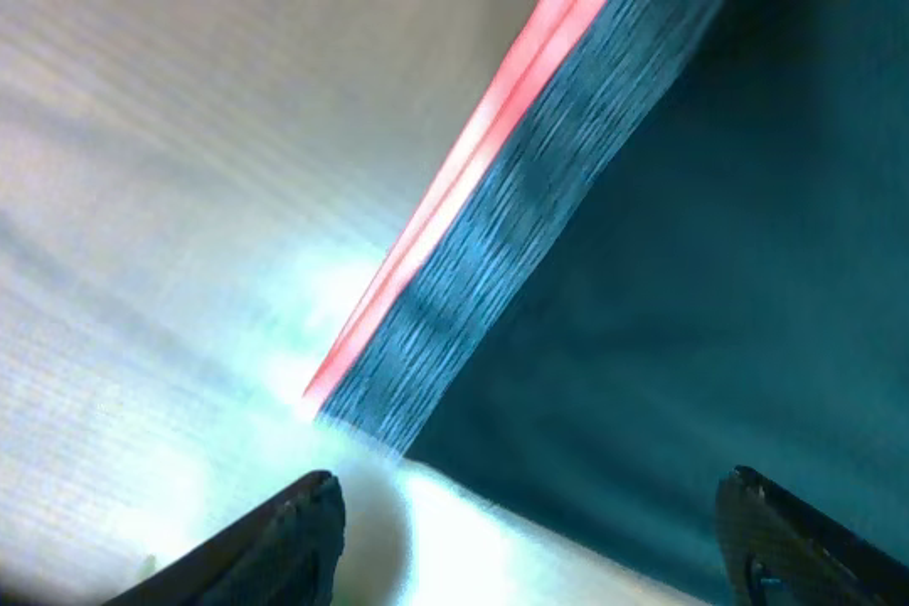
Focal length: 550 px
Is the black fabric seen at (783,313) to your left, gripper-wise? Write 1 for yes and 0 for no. 0
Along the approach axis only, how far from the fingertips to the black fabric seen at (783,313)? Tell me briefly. Roughly 13.5 cm.
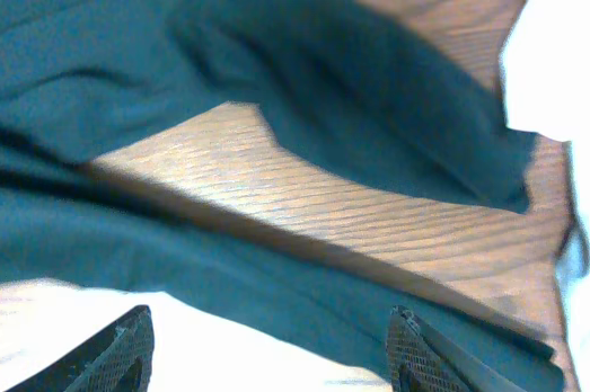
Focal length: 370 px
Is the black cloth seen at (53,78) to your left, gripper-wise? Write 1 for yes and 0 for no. 1
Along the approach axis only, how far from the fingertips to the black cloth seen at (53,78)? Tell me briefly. Roughly 18.1 cm.
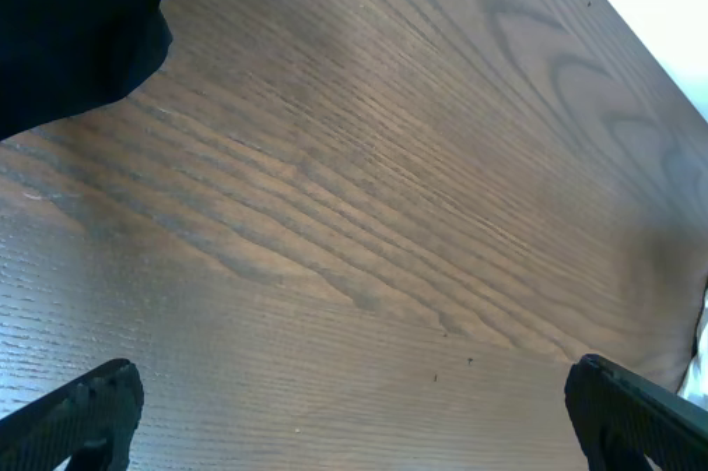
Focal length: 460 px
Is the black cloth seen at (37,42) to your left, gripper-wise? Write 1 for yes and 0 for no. 1
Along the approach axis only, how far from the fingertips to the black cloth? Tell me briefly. Roughly 6.6 cm.
